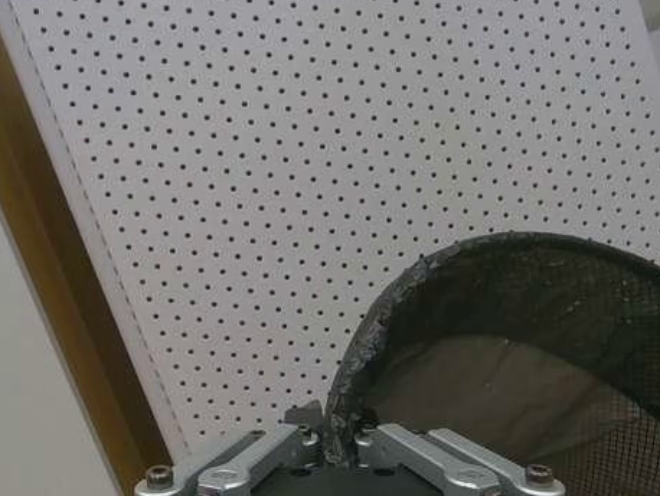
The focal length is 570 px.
Tell me how far into the scene point (309, 120) sits, measured from the camera. Report lengths in inches. Estimated at 19.3 inches.
the depth at point (78, 84)? Report lengths in inches. About 18.4 inches from the camera.
Estimate the distance between the camera and point (79, 421). Report lengths in inches. Depth: 20.1 inches.
For this image, determine the depth of point (286, 260). Report lengths in inches. Looks like 19.4 inches.
